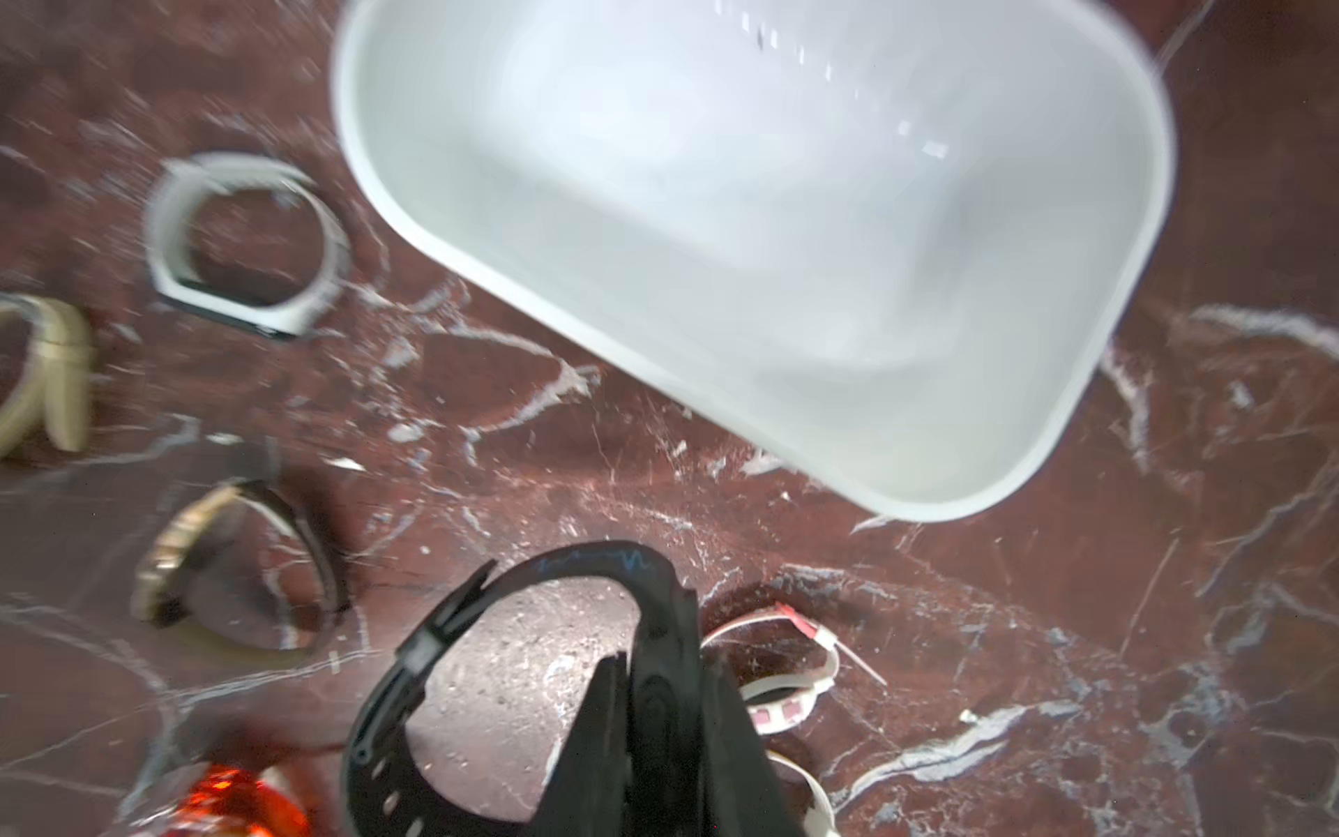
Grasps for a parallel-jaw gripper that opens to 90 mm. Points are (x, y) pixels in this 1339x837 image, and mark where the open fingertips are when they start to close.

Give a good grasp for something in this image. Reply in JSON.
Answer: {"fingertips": [[232, 356], [303, 146]]}

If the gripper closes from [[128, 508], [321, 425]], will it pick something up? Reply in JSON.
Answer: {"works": false, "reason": "slips"}

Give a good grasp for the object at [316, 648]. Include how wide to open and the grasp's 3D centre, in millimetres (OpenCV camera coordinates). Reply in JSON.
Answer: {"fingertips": [[178, 644], [361, 505]], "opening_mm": 88, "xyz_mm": [-156, 61, 190]}

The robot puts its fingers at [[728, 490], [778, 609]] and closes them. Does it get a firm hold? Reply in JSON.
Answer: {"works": false, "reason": "finger_hits_object"}

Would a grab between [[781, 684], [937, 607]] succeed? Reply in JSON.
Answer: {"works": false, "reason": "finger_hits_object"}

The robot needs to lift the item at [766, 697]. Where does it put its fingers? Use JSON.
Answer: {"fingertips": [[702, 688], [862, 613]]}

